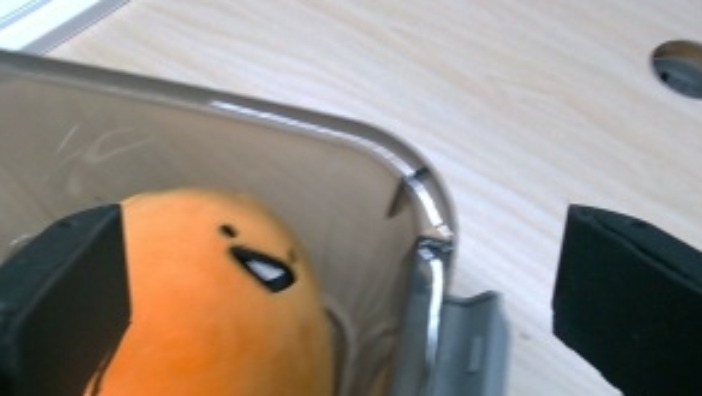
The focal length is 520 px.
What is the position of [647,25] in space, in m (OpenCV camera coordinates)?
(0.198, -0.117, 0.372)

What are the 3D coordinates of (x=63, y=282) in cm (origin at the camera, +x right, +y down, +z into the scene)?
(-3.9, 1.2, 6.8)

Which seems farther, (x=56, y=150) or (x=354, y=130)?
(x=56, y=150)

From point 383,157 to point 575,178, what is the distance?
0.19 m

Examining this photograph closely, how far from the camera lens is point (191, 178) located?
0.20 meters

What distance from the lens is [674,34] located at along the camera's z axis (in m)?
0.37

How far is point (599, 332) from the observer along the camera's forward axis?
0.09 m

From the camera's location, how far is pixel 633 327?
0.273ft

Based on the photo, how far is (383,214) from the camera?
17.2cm

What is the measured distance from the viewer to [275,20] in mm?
362

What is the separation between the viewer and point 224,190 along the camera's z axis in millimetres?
196

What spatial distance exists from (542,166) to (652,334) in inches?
9.68

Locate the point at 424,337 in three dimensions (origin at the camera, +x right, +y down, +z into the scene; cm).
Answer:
(1.8, 3.5, 13.4)

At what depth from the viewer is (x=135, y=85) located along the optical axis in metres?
0.17

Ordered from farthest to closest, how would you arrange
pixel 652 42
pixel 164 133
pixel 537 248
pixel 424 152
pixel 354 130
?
pixel 652 42, pixel 424 152, pixel 537 248, pixel 164 133, pixel 354 130

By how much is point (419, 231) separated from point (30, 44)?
0.32 meters

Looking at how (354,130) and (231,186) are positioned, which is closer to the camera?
(354,130)

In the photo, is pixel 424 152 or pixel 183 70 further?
pixel 183 70

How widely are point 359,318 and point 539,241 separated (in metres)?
0.11

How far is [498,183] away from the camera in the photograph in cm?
30.7

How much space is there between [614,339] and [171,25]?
0.35 meters

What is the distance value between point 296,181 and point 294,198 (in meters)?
0.01

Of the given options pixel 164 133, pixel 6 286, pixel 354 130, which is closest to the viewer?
pixel 6 286
